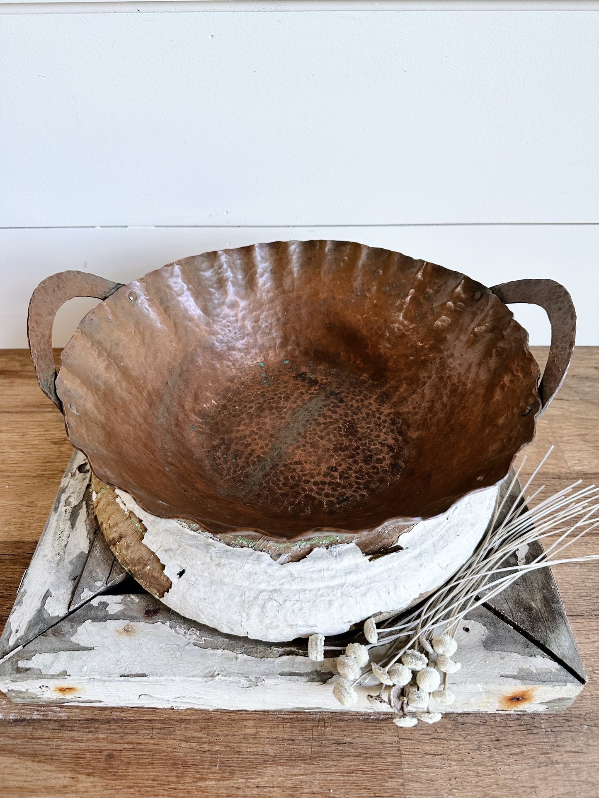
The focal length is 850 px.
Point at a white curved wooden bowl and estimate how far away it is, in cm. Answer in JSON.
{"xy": [311, 578], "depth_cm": 48.3}
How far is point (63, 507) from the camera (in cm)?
56.5
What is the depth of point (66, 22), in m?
0.583
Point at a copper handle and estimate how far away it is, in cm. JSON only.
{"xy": [48, 313], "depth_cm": 52.2}
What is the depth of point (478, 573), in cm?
50.3
